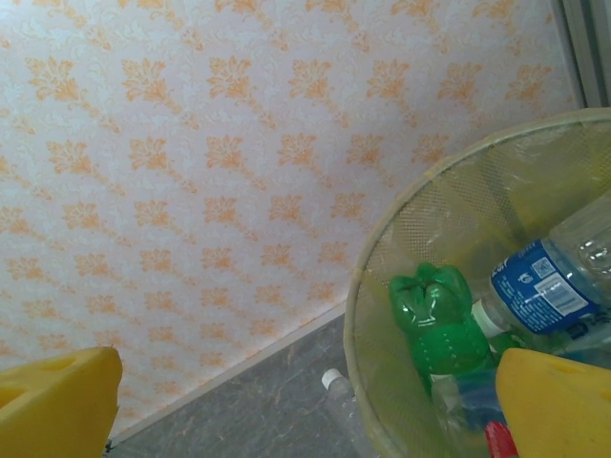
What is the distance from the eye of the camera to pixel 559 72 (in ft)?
1.55

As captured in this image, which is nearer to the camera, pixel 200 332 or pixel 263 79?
pixel 263 79

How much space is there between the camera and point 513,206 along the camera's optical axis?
331 mm

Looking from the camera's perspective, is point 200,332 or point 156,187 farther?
point 200,332

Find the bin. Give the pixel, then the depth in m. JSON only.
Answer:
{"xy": [382, 248], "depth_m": 0.312}

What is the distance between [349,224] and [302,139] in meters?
0.17

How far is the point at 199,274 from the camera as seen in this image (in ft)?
2.01

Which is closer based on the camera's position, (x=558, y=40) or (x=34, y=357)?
(x=558, y=40)

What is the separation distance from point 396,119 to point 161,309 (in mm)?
499

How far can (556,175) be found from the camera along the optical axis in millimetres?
292

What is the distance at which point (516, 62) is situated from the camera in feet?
1.50

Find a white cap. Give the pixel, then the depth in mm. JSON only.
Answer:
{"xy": [329, 381], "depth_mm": 549}

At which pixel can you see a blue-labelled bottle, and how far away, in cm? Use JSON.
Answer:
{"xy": [539, 287], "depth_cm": 26.6}

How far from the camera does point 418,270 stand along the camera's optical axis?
11.92 inches

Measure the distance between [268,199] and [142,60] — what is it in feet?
0.76

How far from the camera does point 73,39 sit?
0.38m

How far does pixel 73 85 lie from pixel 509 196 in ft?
1.51

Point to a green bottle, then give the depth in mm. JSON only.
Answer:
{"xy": [434, 325], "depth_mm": 271}

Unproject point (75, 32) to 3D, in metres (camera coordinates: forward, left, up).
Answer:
(0.376, 0.238, 0.196)

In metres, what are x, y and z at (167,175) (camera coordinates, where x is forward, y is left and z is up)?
(0.492, 0.187, 0.067)

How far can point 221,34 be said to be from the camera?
0.40 meters
